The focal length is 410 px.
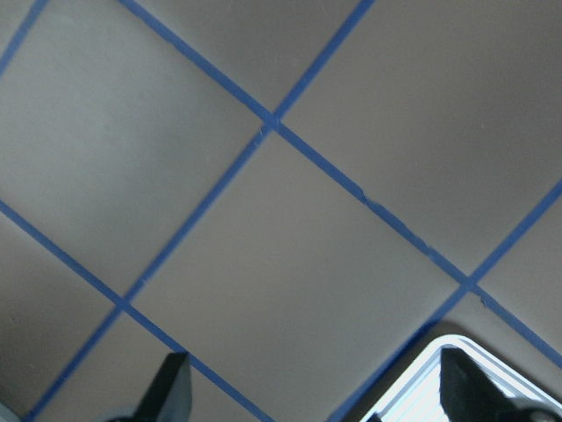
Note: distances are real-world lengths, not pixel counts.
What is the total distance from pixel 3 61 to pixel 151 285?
0.260m

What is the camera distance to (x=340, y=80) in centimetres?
36.9

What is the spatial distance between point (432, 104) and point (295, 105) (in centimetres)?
12.2

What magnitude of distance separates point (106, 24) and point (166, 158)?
0.134 metres

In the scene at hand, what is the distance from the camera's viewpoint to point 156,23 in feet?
1.241

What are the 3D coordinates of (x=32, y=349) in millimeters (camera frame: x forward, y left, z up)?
(442, 268, -149)

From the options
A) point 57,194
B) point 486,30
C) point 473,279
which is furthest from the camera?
point 57,194

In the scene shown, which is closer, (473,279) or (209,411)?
(473,279)

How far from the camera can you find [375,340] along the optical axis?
402 millimetres

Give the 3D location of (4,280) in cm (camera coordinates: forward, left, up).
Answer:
(43.3, 29.1, -7.3)

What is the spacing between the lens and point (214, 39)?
0.375m

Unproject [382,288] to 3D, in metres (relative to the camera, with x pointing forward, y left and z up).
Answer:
(0.393, -0.097, -0.074)

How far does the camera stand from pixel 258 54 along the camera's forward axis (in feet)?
1.224

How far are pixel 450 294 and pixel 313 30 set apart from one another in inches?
10.75

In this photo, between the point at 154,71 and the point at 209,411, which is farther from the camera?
the point at 209,411

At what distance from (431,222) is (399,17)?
0.184m

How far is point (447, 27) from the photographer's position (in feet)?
1.162

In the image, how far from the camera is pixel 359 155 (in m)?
0.377

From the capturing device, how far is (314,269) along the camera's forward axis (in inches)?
15.65

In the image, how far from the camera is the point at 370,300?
1.301 feet

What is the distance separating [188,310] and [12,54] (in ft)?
0.991

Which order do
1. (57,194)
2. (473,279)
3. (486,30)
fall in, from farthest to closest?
(57,194) > (473,279) > (486,30)

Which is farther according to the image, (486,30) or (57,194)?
(57,194)
